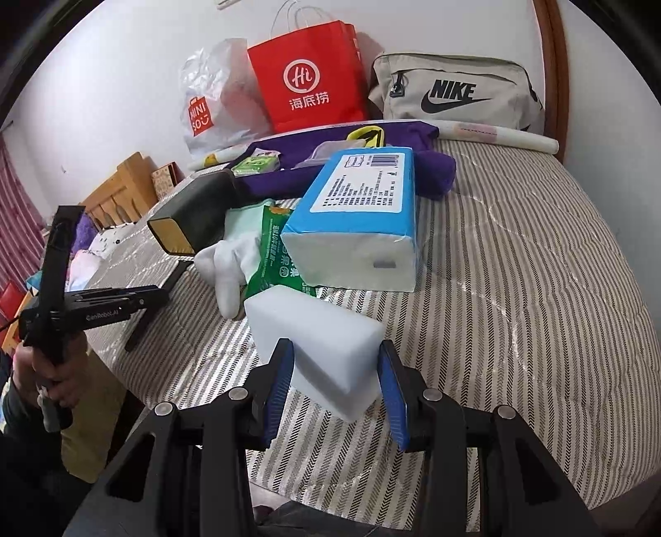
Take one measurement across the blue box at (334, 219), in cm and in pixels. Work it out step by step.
True size ≈ 8.7 cm
Endpoints: (288, 219), (415, 219)
Apparent size = 415 − 288 = 127 px
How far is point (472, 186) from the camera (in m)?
0.271
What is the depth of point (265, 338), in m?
0.136
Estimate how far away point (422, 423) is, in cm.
6.6
